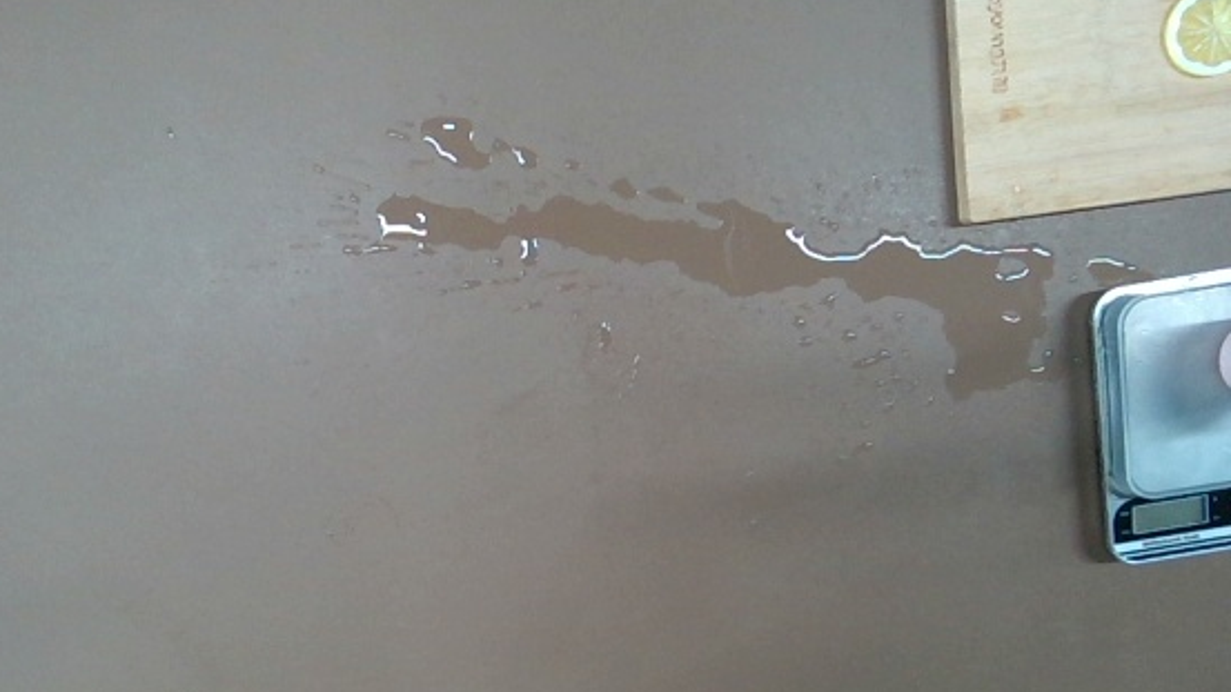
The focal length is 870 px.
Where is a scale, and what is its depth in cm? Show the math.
Location: (1165, 330)
Edges: (1160, 281), (1160, 559)
Size in pixels = 559 - 281 = 278 px
Physical size: about 20.3 cm
Distance from the camera = focal length * physical size / size in pixels = 870 * 20.3 / 278 = 63.5 cm
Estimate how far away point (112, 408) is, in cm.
63.3
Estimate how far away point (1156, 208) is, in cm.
60.7
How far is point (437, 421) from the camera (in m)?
0.634
